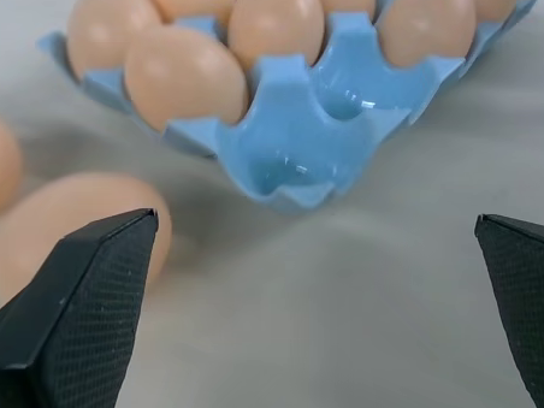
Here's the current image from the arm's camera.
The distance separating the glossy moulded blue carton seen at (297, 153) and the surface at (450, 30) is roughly 85 mm.
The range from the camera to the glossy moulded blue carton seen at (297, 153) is 173 mm.
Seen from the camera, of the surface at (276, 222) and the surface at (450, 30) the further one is the surface at (450, 30).
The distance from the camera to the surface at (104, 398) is 74 mm.
